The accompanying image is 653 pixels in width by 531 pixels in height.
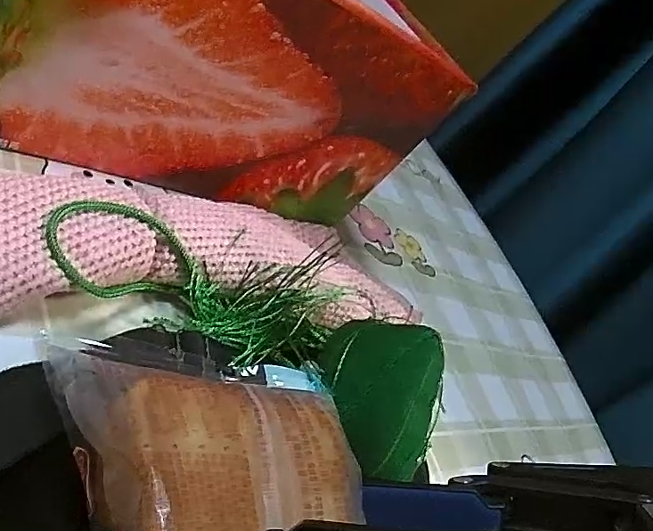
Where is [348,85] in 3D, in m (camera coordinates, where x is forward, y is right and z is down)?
(0.299, 0.012, -0.082)

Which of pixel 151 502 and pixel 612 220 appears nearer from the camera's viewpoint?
pixel 151 502

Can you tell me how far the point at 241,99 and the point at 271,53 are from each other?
26 millimetres

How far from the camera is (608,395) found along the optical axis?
0.631m

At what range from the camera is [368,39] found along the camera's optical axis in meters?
0.280

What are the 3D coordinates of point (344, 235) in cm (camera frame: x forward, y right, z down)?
(40.1, 1.1, -1.8)

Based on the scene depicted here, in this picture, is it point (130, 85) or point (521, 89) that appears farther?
point (521, 89)

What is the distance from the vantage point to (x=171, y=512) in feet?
0.407

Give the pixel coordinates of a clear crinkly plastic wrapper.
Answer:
(223, 497)

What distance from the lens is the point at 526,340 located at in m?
0.524

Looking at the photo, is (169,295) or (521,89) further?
(521,89)

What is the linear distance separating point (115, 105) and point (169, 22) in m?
0.044

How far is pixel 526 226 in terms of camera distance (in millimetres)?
735

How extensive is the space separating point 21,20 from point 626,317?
605 mm

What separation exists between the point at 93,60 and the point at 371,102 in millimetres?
132

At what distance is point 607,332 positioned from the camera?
0.646 m

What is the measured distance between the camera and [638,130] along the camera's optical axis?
645 millimetres

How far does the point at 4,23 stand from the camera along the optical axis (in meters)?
0.206
